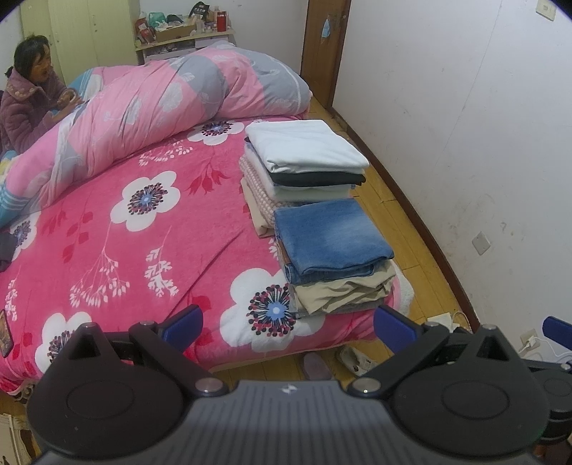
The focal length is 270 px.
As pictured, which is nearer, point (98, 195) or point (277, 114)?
point (98, 195)

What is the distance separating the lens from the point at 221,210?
0.750m

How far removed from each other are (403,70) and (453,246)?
3.297 feet

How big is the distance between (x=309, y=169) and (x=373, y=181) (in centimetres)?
118.3

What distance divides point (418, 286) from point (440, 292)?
5.56 inches

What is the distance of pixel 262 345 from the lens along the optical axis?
0.566m

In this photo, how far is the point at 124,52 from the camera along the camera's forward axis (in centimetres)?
135.9

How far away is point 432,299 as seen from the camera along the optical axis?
119.6cm

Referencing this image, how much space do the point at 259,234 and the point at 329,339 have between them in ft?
1.046

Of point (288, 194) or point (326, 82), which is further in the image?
point (326, 82)

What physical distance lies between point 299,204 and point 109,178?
2.359 ft

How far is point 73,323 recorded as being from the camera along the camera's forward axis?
19.70 inches

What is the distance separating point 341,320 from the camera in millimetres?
609

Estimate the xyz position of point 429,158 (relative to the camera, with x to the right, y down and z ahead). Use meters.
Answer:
(0.729, -0.468, 1.215)

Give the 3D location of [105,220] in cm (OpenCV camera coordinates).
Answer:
(-58.0, -8.8, 69.8)

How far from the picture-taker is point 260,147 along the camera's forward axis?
589mm

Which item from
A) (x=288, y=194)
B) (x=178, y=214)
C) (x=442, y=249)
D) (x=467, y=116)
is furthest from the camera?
(x=442, y=249)

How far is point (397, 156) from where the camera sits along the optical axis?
145.1 cm

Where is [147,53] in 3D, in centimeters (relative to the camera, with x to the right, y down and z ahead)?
(-115.1, -157.3, 151.0)

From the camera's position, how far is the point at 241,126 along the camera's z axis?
3.279 ft

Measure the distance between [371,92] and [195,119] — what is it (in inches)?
46.98

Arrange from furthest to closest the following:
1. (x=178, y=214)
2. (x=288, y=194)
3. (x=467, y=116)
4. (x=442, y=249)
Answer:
(x=442, y=249)
(x=467, y=116)
(x=178, y=214)
(x=288, y=194)

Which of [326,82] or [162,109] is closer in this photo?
[162,109]
